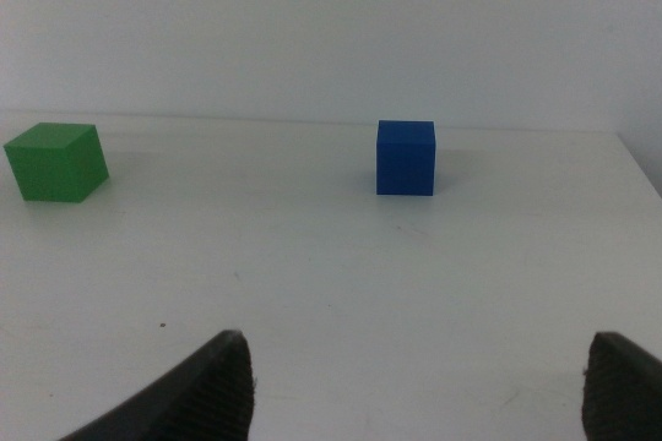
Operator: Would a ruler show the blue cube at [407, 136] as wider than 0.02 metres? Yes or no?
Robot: Yes.
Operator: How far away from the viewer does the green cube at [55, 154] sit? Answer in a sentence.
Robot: Its depth is about 0.453 metres.
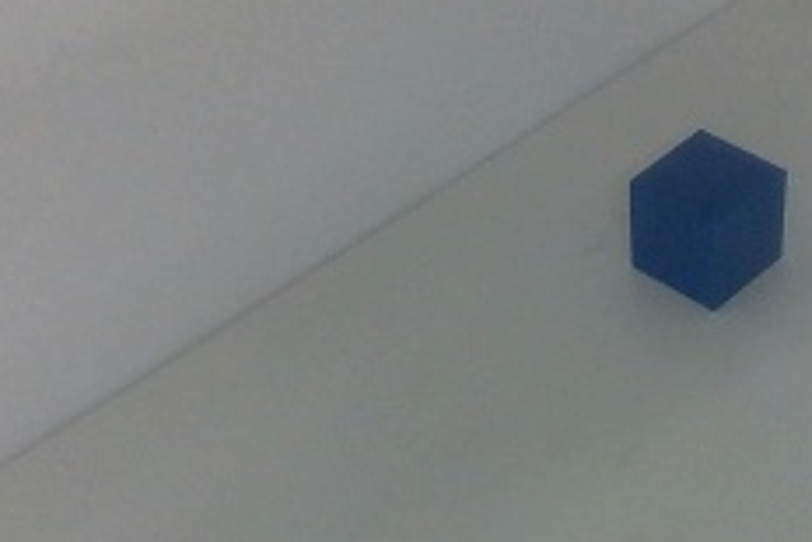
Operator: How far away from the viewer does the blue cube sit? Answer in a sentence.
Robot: Its depth is about 0.710 metres.
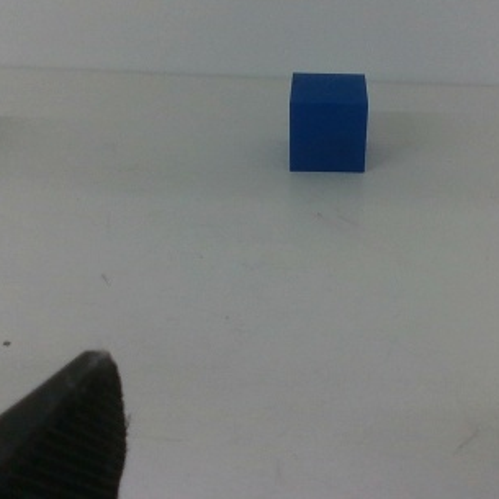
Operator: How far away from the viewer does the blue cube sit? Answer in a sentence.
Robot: Its depth is about 0.477 metres.
